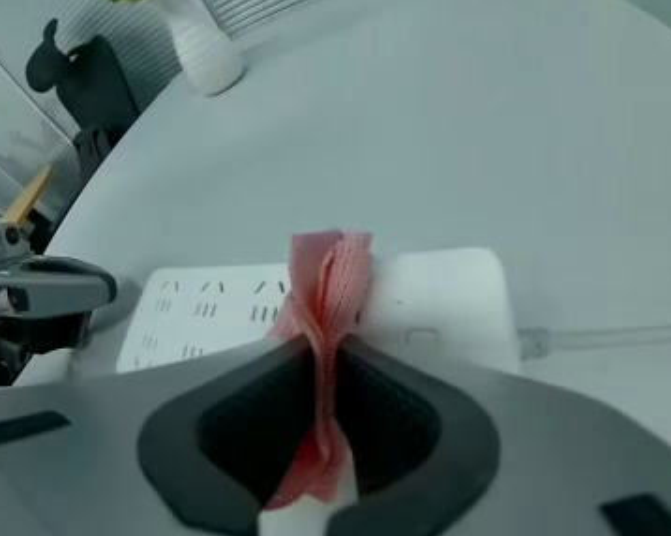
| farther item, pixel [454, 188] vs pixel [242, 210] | pixel [242, 210] |
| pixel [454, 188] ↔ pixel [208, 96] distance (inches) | 19.0 |
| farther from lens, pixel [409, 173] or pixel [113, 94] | pixel [113, 94] |
